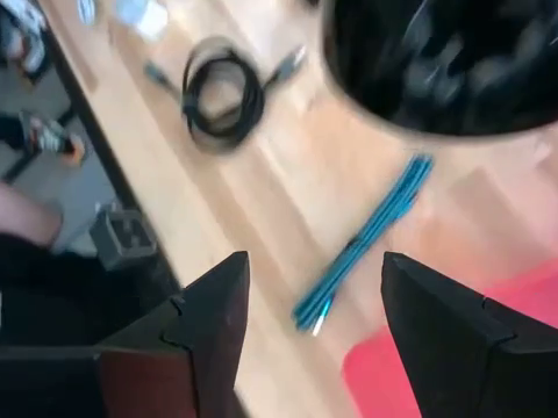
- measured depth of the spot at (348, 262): 11.5 in
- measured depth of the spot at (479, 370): 2.4 in
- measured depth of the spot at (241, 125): 13.3 in
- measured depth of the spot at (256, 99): 13.0 in
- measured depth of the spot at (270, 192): 13.3 in
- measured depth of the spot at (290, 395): 12.7 in
